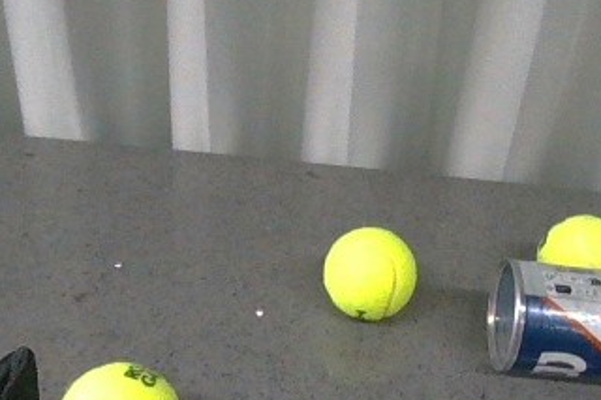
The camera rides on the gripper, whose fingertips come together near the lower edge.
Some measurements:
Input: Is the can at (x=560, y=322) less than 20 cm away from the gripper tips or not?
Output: no
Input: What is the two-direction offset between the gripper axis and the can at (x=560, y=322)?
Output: 17.4 cm to the right; 21.7 cm down
